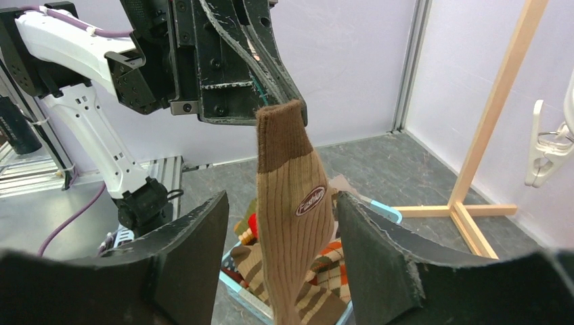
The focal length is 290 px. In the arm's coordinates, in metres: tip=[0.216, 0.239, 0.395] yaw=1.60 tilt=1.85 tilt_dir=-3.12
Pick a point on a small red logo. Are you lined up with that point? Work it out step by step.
Small red logo: at (311, 200)
Where the gripper would land if it went straight down: (282, 196)
Gap right in the image ≈ 0.014 m
Gap up in the image ≈ -0.001 m
Image right, in the arm's axes = (cos(yaw), sin(yaw)) = (cos(1.60), sin(1.60)) = (-0.029, 1.000)
Image up, in the arm's axes = (-sin(yaw), cos(yaw)) = (-1.000, -0.029)
Move = gap right × image right + gap up × image up = 0.014 × (-0.029, 1.000) + (-0.001) × (-1.000, -0.029) = (0.001, 0.014) m
Goal = tip + move = (0.216, 0.239) + (0.001, 0.014) = (0.217, 0.253) m
Distance to move = √(0.001² + 0.014²) = 0.014 m
Lined up (within 0.02 m)? 0.014 < 0.02, so yes
